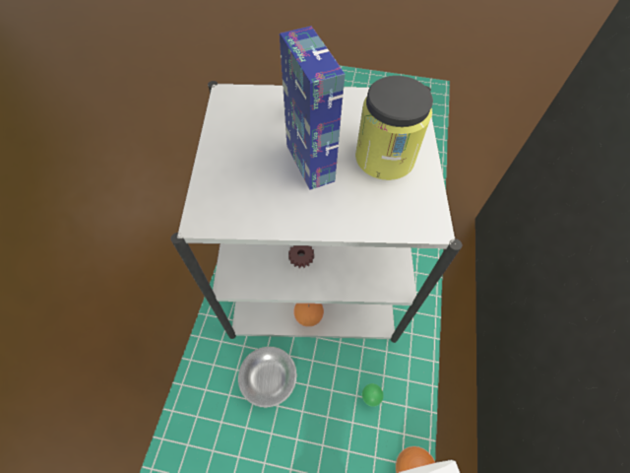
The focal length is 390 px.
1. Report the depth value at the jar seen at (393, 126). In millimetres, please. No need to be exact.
469 mm from the camera.
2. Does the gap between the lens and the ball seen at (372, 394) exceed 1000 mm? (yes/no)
no
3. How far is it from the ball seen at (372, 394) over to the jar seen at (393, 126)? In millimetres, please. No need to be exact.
Best guess: 529 mm.
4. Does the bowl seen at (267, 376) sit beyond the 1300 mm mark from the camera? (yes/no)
no
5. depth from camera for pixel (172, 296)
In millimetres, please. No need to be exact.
The camera is 1692 mm from pixel (172, 296).
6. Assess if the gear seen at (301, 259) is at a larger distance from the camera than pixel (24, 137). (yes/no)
no
